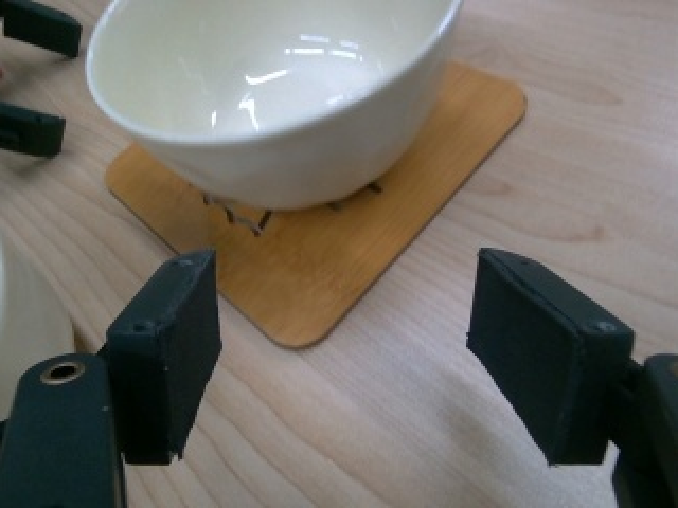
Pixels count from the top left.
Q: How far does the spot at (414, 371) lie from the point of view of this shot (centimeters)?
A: Maybe 14.4 centimeters.
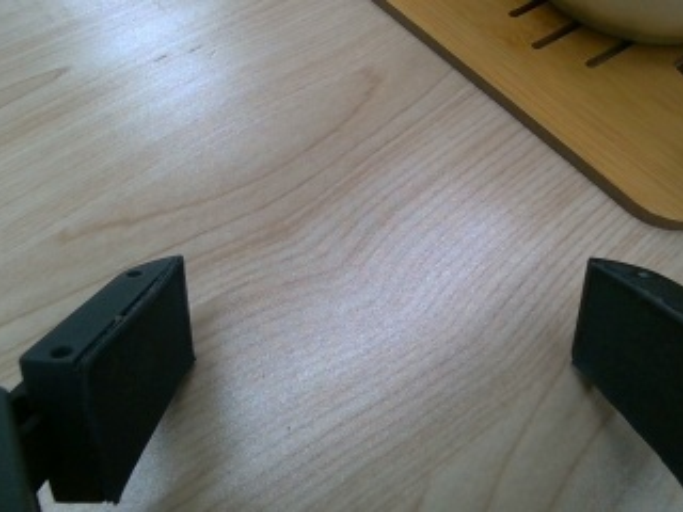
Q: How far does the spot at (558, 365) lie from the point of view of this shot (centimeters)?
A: Maybe 9.8 centimeters.
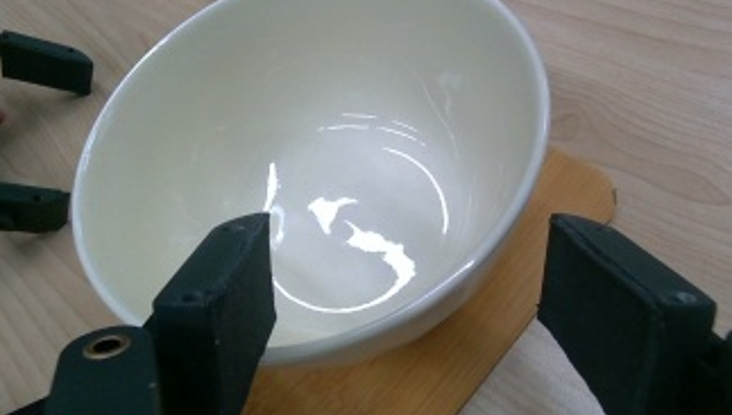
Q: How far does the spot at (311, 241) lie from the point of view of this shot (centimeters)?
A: Maybe 17.3 centimeters.
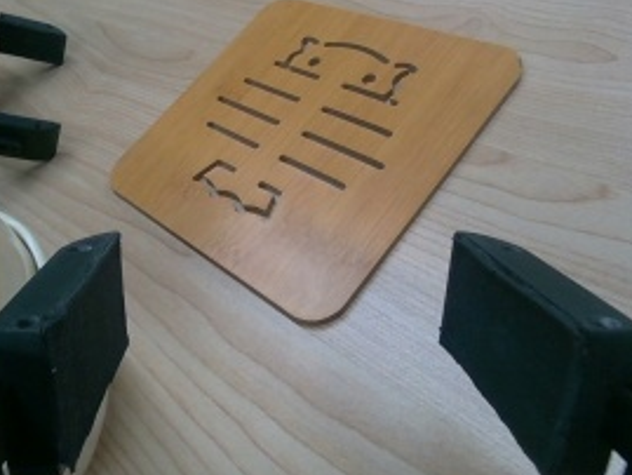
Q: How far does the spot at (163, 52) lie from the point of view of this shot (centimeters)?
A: Maybe 28.7 centimeters.
